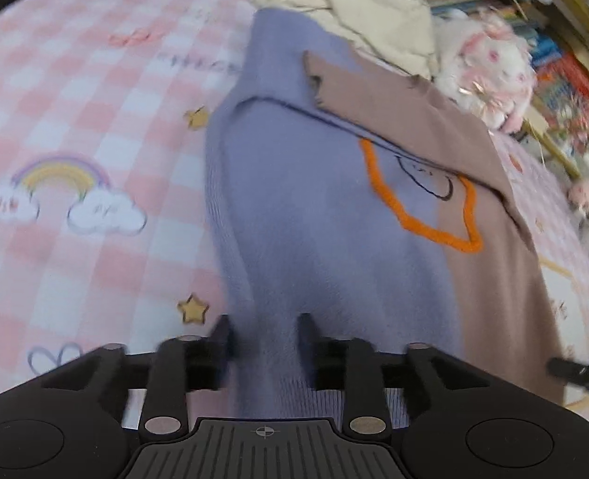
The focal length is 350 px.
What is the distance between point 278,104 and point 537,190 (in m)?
0.509

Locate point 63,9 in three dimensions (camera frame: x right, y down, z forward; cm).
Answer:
(-23.1, -23.9, 24.2)

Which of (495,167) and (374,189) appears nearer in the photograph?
(374,189)

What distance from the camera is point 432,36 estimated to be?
45.2 centimetres

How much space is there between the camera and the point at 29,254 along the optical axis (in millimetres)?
140

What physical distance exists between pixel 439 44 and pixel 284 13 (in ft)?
0.933

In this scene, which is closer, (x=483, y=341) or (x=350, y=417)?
(x=350, y=417)

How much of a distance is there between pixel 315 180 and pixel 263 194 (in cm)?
4.7

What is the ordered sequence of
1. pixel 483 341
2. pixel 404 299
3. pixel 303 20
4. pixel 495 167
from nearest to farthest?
pixel 404 299
pixel 483 341
pixel 303 20
pixel 495 167

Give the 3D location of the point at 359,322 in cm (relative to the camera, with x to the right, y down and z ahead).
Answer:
(3.6, 4.5, 18.6)

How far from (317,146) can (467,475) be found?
0.245 meters

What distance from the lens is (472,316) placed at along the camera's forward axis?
250 mm

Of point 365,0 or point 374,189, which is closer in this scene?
point 374,189

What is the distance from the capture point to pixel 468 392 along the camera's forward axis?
0.068 metres

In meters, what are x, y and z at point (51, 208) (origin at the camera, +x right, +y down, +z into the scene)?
(-0.131, -0.017, 0.156)

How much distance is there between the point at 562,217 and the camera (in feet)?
1.731

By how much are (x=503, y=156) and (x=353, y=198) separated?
408 mm

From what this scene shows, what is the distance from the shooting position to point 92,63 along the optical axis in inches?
8.69

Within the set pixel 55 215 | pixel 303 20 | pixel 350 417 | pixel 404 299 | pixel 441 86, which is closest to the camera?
pixel 350 417

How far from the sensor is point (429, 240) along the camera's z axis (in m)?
0.264

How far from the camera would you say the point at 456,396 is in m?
0.067

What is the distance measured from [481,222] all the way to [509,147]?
34.3 centimetres

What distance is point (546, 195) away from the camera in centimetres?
53.1
